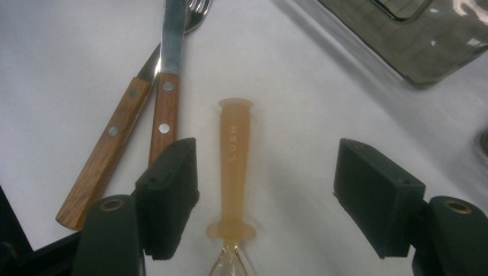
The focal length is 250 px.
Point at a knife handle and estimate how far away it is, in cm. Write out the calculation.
Position in the image: (93, 177)
Edge pixels: (66, 227), (147, 81)
Size in the image = sqrt((147 - 66)**2 + (227 - 81)**2) = 167 px
Physical size ~ 9.7 cm
Depth = focal length * physical size / size in the image = 250 * 9.7 / 167 = 14.5 cm
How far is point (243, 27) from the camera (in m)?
0.17
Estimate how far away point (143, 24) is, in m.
0.18
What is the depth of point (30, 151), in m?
0.17
